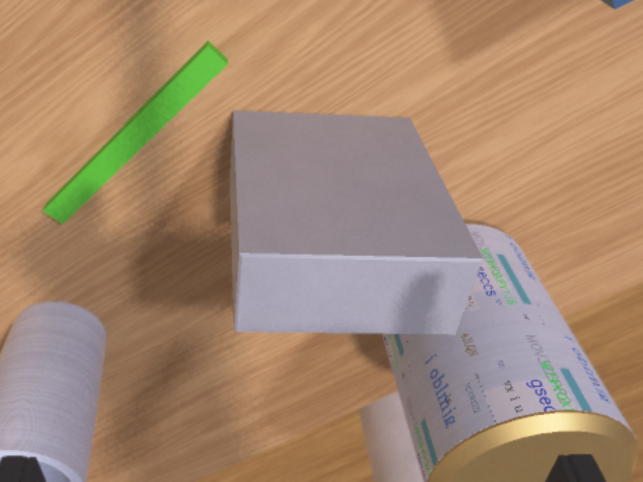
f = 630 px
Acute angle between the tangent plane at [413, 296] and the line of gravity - 90°
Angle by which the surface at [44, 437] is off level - 89°
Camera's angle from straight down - 39°
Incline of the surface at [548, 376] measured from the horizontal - 90°
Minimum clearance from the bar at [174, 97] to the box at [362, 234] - 1.6 cm
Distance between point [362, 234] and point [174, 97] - 9.4 cm
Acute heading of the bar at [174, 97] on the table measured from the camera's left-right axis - 40°
